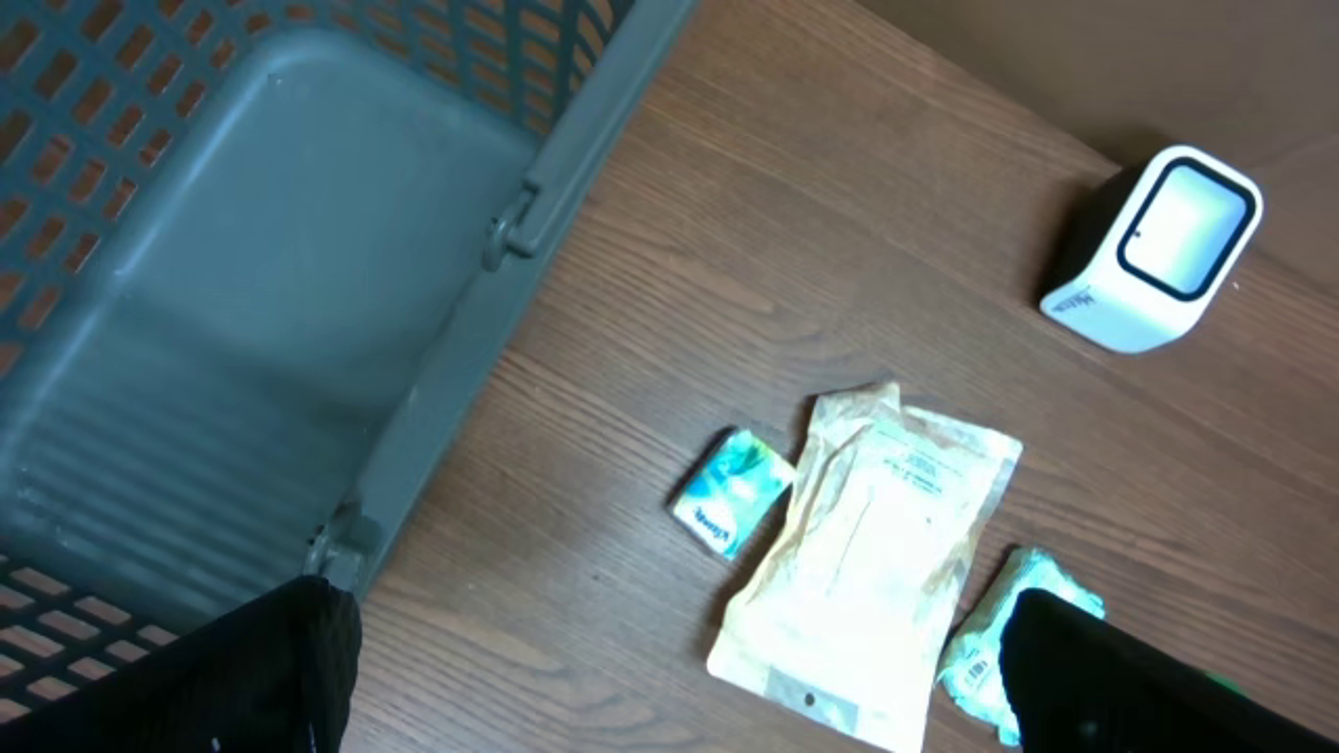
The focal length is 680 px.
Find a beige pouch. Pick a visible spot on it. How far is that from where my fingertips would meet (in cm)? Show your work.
Where the fingertips would meet: at (665, 619), depth: about 9.5 cm
Beige pouch: at (840, 615), depth: about 43.6 cm
Forward = object depth - fingertip depth = 43.6 - 9.5 = 34.1 cm
Right of the fingertips: about 10.9 cm
Down from the fingertips: about 11.9 cm
Distance = sqrt(forward^2 + right^2 + down^2) = sqrt(34.1^2 + 10.9^2 + 11.9^2) = 37.7 cm
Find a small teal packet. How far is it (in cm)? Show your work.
Position in the image: (741, 480)
Opposite edges: (698, 535), (767, 446)
Span in the image = sqrt((767 - 698)^2 + (535 - 446)^2) = 113 px
Real span: about 7.3 cm
Distance = focal length * real span / span in the image = 680 * 7.3 / 113 = 43.9 cm
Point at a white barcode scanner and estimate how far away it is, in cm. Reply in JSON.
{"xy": [1168, 220], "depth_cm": 45.9}
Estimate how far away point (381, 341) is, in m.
0.424
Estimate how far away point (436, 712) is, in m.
0.424
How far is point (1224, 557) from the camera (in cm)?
51.6
